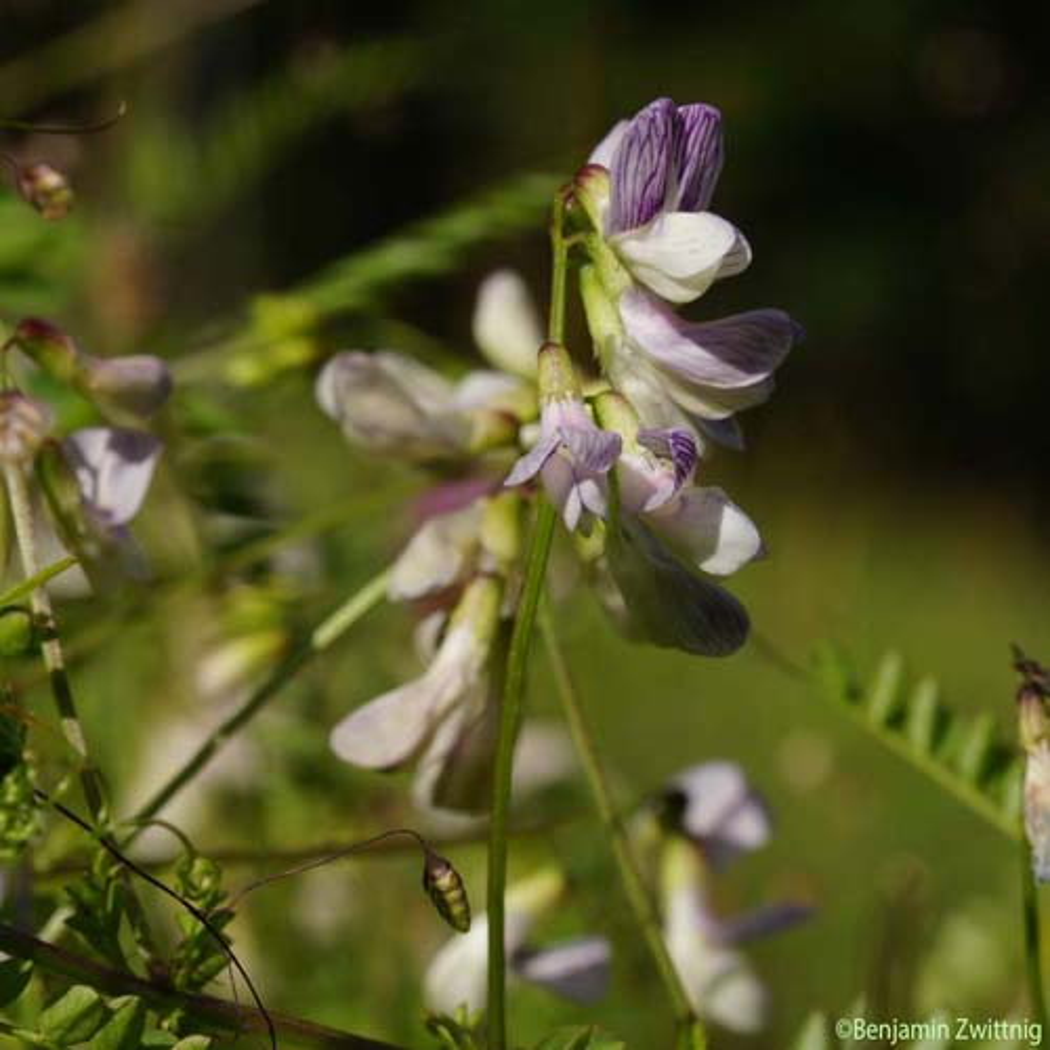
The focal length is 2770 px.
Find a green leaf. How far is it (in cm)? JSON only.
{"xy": [929, 736], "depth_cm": 26.3}
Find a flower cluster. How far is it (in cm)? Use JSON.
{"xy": [570, 446], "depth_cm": 20.7}
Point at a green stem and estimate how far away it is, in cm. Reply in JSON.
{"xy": [267, 691], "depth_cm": 24.2}
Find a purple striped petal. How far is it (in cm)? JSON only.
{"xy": [710, 343], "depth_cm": 21.3}
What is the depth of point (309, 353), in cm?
33.1
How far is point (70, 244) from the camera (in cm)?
34.4
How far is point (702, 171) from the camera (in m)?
0.22
